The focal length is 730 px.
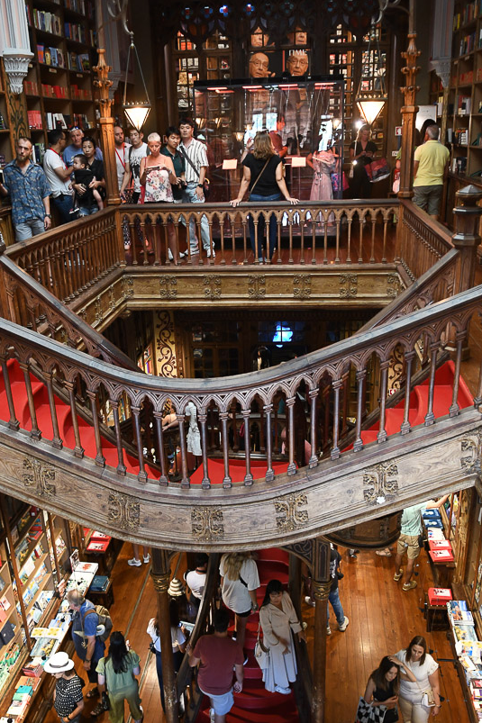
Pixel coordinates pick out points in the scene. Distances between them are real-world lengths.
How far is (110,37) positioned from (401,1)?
16.3ft

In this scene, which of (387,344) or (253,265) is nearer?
(387,344)

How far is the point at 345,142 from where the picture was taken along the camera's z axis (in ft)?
42.7

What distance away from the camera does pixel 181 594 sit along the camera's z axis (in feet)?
22.3

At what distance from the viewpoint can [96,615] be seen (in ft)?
20.9

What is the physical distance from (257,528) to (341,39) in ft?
35.2

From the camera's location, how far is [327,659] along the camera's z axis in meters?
6.97

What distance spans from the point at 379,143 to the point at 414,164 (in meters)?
3.27

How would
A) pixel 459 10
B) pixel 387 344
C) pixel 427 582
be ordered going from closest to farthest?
pixel 387 344 → pixel 427 582 → pixel 459 10

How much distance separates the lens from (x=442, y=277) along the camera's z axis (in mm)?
4828

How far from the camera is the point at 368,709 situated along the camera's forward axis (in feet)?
17.9

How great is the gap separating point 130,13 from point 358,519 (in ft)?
37.2

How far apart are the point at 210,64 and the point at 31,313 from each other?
9.19 meters

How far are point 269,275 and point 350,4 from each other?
641cm

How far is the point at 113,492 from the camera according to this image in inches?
171

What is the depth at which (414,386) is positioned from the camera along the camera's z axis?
490cm

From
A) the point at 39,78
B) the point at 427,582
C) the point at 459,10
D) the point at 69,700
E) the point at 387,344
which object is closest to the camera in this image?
the point at 387,344

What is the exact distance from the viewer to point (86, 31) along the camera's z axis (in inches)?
462

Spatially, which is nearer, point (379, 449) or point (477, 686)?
point (379, 449)

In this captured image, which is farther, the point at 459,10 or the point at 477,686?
the point at 459,10

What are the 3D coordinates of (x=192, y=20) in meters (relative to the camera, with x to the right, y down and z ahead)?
(-0.84, -5.86, 12.84)

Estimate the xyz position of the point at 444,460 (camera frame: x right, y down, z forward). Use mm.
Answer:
(1089, 531, 3866)

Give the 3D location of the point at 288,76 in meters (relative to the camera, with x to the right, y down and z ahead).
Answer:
(0.69, -4.08, 10.69)
